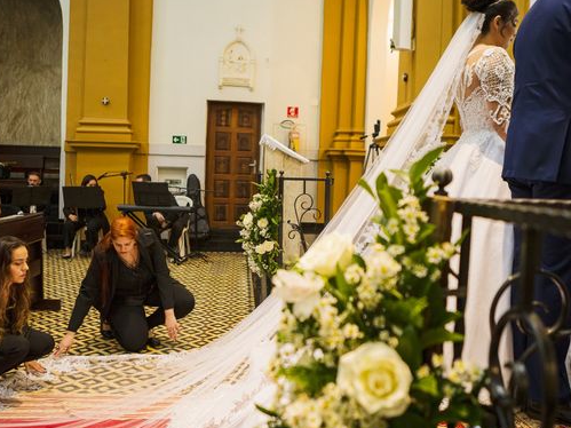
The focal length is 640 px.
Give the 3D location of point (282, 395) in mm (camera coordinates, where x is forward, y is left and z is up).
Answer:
(1219, 6, -346)

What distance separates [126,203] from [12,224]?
551cm

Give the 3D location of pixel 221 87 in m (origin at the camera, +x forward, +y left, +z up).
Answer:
(10.92, 1.10, 2.18)

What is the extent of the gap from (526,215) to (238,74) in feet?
33.6

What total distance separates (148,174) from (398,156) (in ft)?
25.5

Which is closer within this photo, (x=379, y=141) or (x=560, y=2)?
(x=560, y=2)

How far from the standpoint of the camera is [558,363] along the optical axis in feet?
7.79

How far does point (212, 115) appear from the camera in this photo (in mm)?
11073

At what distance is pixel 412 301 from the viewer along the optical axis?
1180 mm

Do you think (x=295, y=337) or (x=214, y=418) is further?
(x=214, y=418)

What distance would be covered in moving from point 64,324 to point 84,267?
10.5 feet

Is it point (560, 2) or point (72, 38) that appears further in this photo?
point (72, 38)

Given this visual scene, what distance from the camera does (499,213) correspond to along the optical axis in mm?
1164

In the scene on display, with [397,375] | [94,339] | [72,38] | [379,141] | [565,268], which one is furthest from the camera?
[72,38]

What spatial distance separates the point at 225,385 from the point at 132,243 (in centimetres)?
183

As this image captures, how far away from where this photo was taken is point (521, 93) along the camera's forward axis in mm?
2512

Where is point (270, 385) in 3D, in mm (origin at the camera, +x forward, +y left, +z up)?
(2416, 56, -648)

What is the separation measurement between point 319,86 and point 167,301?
25.0 feet

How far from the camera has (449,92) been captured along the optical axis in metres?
3.07

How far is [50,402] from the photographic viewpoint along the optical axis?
10.3 feet

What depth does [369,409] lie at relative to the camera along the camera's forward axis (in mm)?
1030

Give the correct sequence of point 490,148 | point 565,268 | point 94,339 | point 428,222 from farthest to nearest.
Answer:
point 94,339
point 490,148
point 565,268
point 428,222

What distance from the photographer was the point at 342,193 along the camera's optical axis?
36.3 feet
